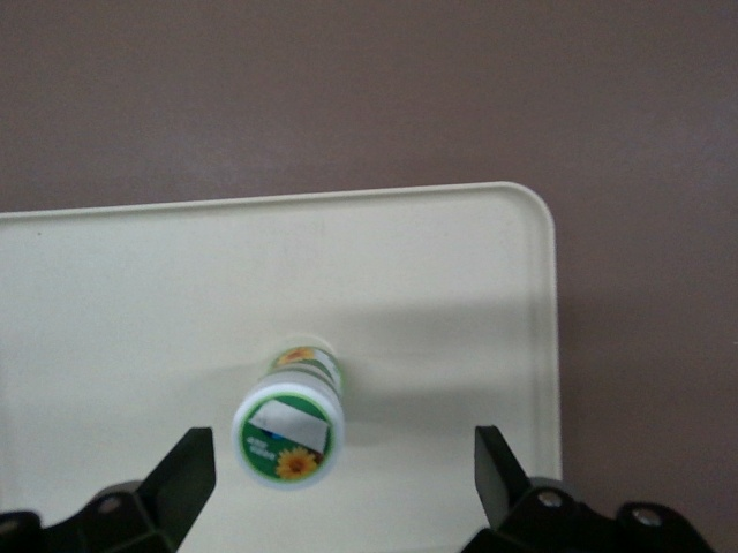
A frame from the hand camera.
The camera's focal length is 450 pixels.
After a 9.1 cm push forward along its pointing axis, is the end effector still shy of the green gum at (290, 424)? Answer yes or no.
no
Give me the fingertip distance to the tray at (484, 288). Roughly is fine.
approx. 0.18 m
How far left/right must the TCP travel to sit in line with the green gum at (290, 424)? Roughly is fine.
0.03 m left
